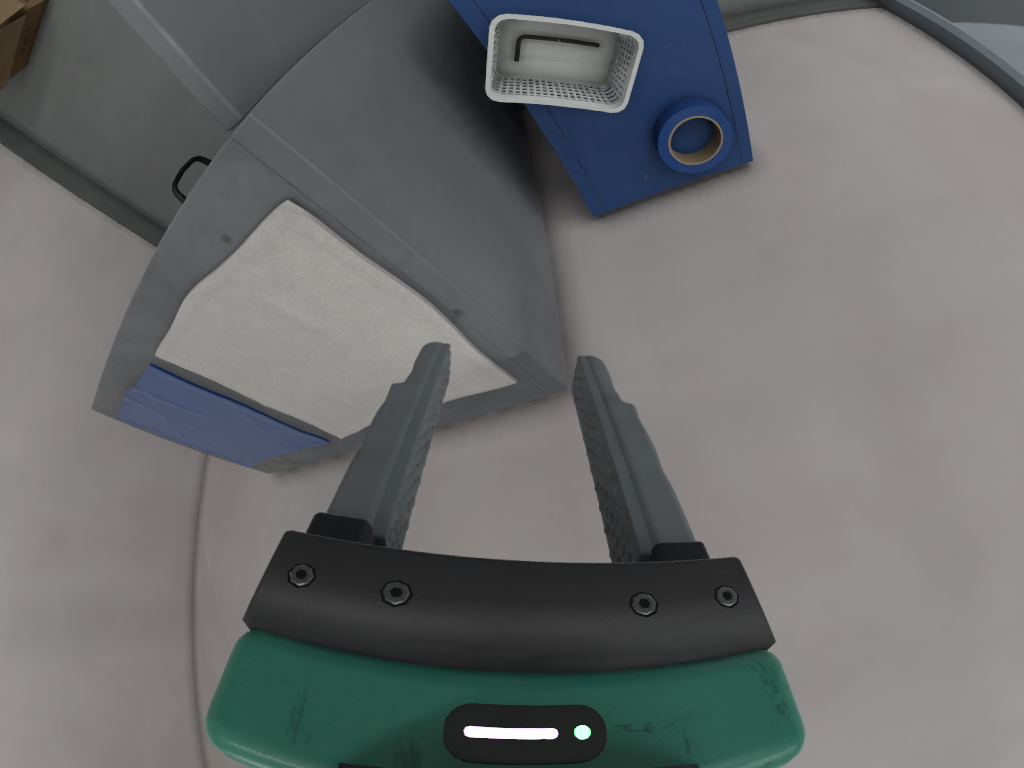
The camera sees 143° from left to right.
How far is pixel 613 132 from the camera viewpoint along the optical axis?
1.542 ft

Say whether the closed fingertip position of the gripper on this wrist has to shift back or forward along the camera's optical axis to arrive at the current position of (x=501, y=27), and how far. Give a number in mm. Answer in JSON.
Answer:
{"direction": "forward", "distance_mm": 167}

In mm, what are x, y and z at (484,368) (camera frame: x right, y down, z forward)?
(-30, -17, 449)

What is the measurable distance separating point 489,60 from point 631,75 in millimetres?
153

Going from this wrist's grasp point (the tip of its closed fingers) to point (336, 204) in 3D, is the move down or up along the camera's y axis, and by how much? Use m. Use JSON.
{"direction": "up", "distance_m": 0.115}

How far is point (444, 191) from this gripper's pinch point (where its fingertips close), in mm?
273

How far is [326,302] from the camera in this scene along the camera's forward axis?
1.078 feet

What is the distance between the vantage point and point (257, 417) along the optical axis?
53.7 cm

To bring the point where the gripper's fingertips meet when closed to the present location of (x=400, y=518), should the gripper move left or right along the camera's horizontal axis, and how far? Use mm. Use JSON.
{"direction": "left", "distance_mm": 25}

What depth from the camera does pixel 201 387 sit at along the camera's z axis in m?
0.45

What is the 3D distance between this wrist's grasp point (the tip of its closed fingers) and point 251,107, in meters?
0.26

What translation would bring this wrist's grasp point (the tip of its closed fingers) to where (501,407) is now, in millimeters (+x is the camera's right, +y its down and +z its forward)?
(-14, 39, 389)

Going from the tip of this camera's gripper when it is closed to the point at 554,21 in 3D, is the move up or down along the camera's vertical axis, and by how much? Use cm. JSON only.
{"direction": "up", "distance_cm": 34.8}

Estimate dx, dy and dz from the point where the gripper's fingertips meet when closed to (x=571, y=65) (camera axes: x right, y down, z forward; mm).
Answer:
(70, -369, 213)

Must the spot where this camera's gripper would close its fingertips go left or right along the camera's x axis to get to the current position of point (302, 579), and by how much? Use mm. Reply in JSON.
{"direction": "left", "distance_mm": 31}

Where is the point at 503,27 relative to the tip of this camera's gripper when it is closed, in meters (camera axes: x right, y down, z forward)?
(-0.010, -0.388, 0.167)

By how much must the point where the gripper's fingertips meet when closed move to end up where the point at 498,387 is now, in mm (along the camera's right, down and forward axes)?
(-16, 11, 324)

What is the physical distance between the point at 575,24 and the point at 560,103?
0.10 m

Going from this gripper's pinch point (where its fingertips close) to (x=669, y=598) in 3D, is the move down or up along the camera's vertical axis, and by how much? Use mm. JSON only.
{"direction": "down", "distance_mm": 40}

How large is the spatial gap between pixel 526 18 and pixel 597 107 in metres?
0.13
